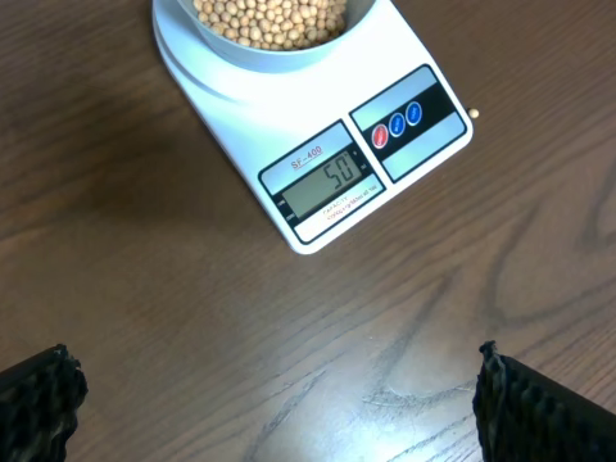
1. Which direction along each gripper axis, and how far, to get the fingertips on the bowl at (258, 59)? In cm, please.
1.3 cm to the left, 5.7 cm up and 16.4 cm forward
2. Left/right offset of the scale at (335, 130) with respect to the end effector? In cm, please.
3.4 cm to the right
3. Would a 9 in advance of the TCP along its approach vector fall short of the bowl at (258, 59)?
no
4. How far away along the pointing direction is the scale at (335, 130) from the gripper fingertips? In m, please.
0.201 m
